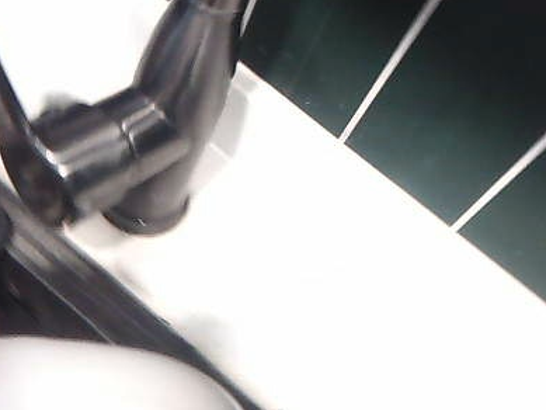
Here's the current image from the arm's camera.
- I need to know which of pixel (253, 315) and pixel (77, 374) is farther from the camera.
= pixel (253, 315)
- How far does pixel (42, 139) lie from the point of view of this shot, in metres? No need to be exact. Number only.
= 0.24
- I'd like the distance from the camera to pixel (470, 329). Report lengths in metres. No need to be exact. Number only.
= 0.36
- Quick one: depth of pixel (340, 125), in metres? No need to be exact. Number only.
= 0.35
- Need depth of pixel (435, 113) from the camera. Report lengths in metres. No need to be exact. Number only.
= 0.31
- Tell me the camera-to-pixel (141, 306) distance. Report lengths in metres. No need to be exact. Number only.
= 0.32
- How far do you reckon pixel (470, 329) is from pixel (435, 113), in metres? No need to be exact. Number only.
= 0.13
